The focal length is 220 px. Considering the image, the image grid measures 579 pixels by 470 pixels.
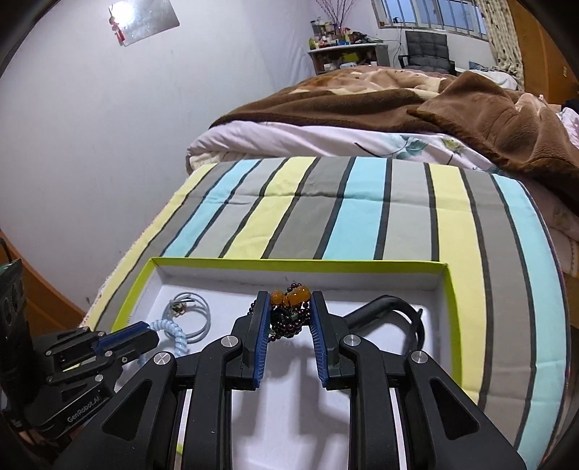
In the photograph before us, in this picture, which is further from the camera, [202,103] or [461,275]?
[202,103]

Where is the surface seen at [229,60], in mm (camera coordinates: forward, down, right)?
(1121, -1268, -402)

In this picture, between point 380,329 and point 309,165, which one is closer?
point 380,329

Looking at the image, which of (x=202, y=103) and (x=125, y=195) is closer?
(x=125, y=195)

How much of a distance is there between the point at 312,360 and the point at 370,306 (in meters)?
0.053

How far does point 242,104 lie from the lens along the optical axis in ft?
4.477

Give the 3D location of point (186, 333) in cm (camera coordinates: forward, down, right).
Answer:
(17.5, 8.2, -9.2)

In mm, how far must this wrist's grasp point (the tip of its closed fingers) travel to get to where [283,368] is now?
51

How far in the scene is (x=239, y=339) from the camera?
7.6cm

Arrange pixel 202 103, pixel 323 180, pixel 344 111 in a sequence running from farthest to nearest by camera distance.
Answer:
pixel 202 103, pixel 344 111, pixel 323 180

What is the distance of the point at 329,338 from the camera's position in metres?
0.077

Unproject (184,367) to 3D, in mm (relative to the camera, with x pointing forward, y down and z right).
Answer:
(65, 45, -37)

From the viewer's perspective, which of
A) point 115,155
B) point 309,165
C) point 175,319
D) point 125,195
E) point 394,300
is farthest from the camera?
point 125,195

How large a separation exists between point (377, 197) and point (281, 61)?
1977 mm

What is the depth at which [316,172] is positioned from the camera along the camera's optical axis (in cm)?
27.4

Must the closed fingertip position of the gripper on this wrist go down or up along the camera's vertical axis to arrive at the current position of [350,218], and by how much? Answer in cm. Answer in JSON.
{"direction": "up", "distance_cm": 6.1}

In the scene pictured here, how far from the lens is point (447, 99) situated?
14.53 inches

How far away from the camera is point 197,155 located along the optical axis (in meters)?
0.629

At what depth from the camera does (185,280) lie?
0.702 ft

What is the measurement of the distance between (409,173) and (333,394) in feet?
0.806

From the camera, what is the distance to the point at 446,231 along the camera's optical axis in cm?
17.1

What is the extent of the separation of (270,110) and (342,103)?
210mm

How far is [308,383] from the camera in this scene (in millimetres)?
125

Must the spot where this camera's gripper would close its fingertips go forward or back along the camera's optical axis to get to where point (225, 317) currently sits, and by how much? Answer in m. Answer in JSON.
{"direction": "forward", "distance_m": 0.047}

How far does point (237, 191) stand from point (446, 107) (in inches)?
20.13

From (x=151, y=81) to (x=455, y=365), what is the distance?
1474mm

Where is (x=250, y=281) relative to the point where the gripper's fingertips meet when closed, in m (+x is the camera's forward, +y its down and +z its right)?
(0.057, -0.004, -0.033)
